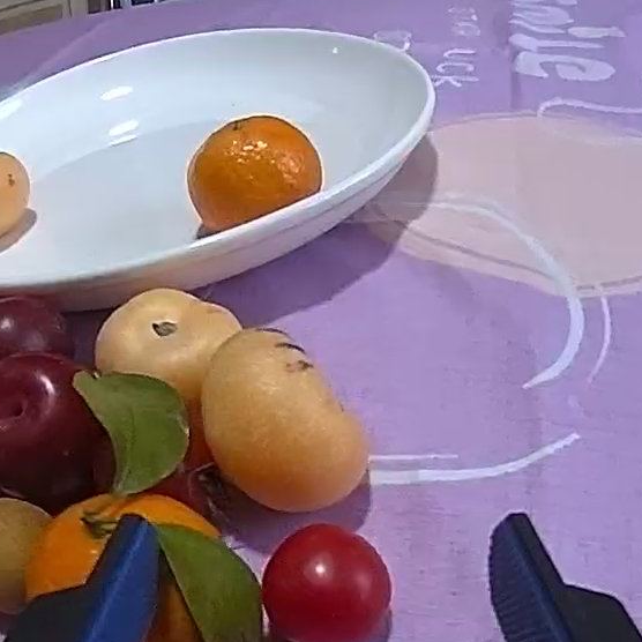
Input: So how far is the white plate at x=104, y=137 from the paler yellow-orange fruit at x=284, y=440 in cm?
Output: ~27.6 cm
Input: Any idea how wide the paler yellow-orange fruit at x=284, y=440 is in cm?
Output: Maybe 4.4 cm.
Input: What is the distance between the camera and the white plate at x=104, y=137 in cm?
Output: Close to 36.6 cm.
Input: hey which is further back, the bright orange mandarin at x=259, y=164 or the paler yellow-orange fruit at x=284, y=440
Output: Looks like the bright orange mandarin.
